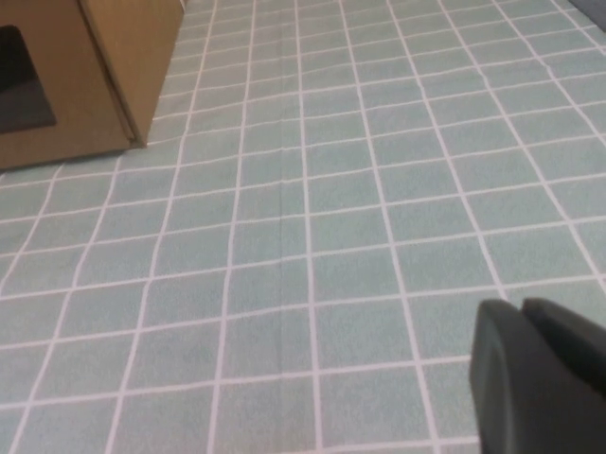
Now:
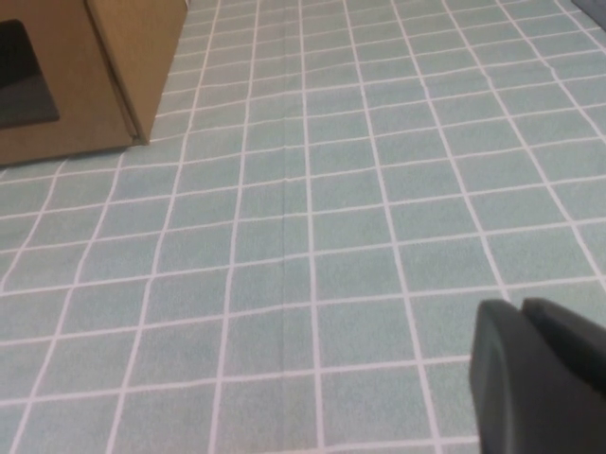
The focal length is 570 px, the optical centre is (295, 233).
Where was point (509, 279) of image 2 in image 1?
[507, 279]
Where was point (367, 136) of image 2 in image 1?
[364, 137]
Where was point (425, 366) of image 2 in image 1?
[423, 367]
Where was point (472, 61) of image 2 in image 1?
[469, 61]
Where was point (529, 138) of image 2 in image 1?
[526, 137]
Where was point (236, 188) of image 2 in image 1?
[233, 190]
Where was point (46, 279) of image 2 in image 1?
[44, 283]
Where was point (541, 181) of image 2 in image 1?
[537, 180]
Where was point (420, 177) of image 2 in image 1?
[417, 177]
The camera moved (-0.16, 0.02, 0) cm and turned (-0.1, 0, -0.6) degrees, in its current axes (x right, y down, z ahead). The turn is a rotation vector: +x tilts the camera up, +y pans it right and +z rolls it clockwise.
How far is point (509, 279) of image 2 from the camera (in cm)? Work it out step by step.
Same point in image 1: (507, 279)
Lens distortion: small
Corrected for the turn = (507, 279) rotated by (0.1, 0, 0.6) degrees = (506, 280)
Shift in x = 506 − 509 = -3 px, too small to triangulate
Estimated depth ≈ 29.4 cm
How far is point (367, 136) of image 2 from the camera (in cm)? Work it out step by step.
Same point in image 1: (364, 137)
Lens distortion: small
Corrected for the turn = (364, 137) rotated by (0.1, 0, 0.6) degrees = (365, 137)
Shift in x = 365 − 367 = -2 px, too small to triangulate
Estimated depth ≈ 41.9 cm
